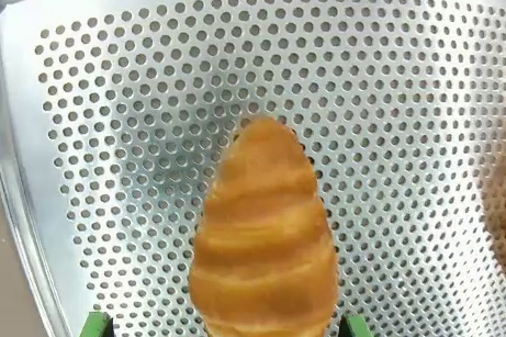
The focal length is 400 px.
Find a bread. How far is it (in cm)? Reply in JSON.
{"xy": [262, 281], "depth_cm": 15.9}
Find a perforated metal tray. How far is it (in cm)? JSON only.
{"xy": [406, 59], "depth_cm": 17.1}
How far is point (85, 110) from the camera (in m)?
0.176
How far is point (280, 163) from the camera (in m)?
0.159
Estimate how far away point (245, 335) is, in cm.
16.9
